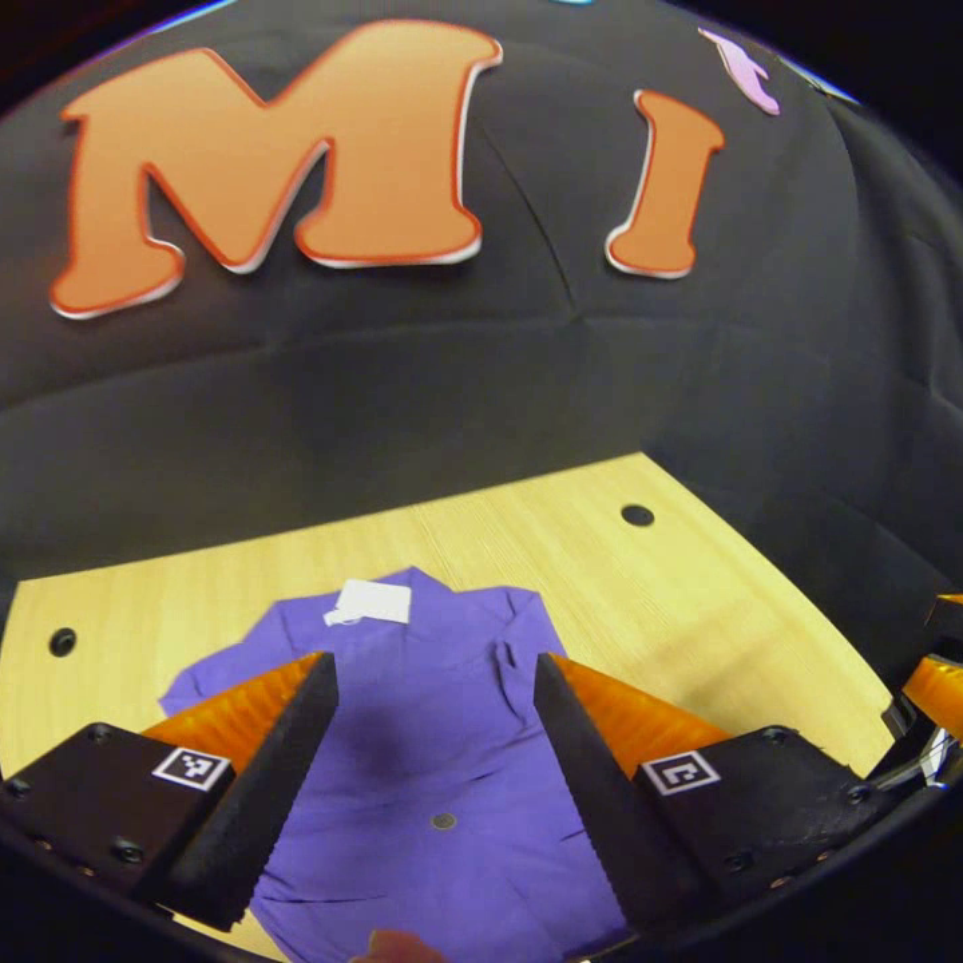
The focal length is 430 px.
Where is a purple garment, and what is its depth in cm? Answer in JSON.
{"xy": [442, 749], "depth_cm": 34.0}
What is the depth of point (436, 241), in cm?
31.7
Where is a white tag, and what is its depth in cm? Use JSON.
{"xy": [372, 602], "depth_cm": 49.9}
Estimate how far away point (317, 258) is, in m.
0.299
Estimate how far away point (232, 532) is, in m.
0.554
